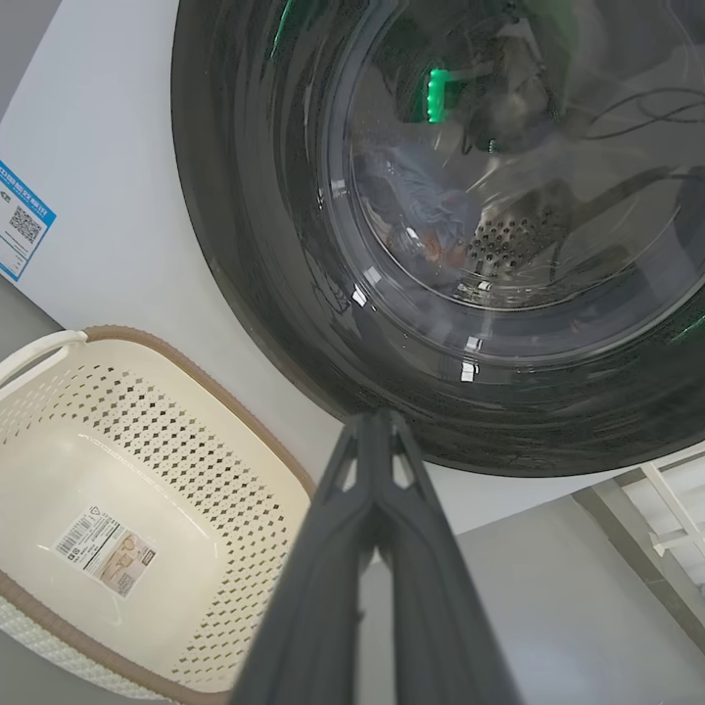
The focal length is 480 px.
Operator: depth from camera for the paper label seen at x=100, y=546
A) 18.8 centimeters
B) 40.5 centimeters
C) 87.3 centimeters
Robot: B
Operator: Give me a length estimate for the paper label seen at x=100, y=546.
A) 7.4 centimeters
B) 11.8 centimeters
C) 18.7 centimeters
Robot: A
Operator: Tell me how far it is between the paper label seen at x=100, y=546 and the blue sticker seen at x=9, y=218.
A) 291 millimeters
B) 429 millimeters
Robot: A
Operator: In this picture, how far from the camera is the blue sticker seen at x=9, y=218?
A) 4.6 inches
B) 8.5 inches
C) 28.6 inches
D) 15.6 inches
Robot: D
